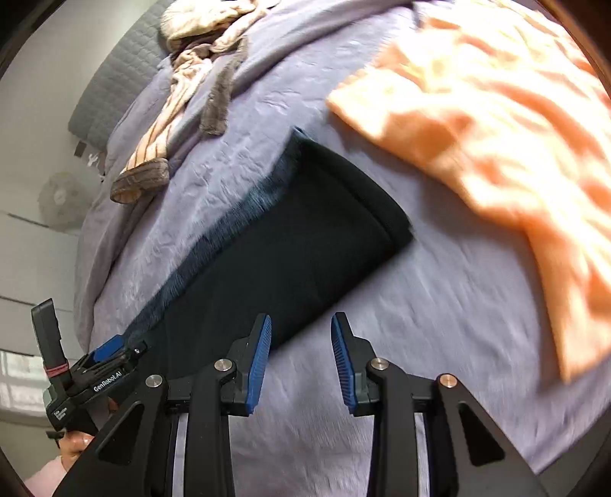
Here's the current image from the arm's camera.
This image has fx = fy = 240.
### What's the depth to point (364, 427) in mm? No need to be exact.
Approximately 152 mm.

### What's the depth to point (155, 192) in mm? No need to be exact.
Approximately 376 mm.

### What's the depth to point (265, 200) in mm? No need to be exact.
Approximately 225 mm.

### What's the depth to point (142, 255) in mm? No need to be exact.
Approximately 368 mm.

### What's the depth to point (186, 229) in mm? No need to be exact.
Approximately 292 mm.

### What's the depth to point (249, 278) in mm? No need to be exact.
Approximately 212 mm.

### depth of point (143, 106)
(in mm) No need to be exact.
Estimated at 785 mm.

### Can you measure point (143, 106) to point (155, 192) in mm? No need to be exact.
It's about 911 mm.

